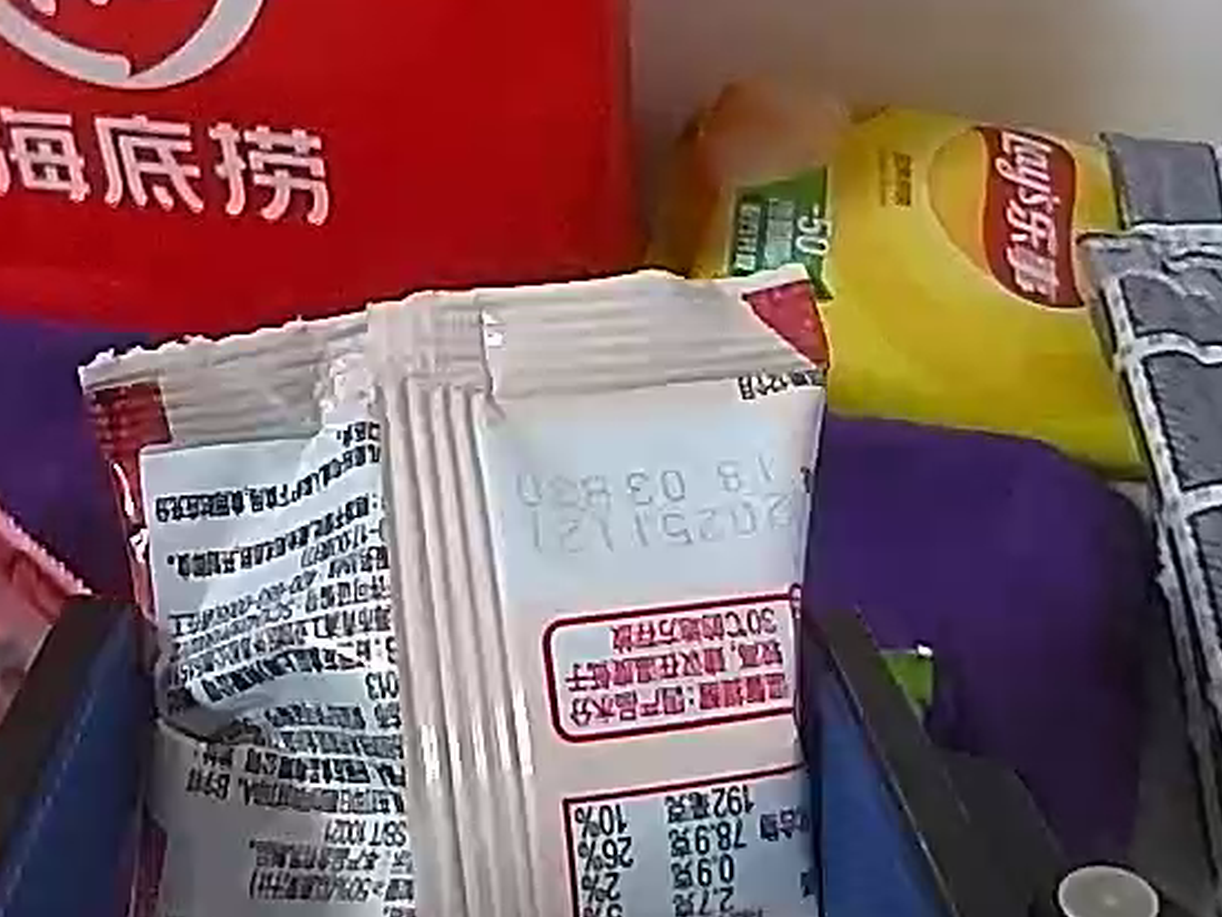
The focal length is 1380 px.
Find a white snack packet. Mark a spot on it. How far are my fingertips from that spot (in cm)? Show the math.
Where the fingertips would meet: at (477, 657), depth ≈ 12.9 cm
White snack packet: at (464, 558), depth ≈ 10.8 cm
Forward = object depth - fingertip depth = 10.8 - 12.9 = -2.1 cm
Right of the fingertips ≈ -0.1 cm
Down from the fingertips ≈ -1.4 cm
Distance = sqrt(forward^2 + right^2 + down^2) = sqrt((-2.1)^2 + (-0.1)^2 + (-1.4)^2) = 2.5 cm
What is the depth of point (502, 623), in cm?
10.6
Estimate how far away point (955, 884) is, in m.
0.078
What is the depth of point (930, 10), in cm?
39.6
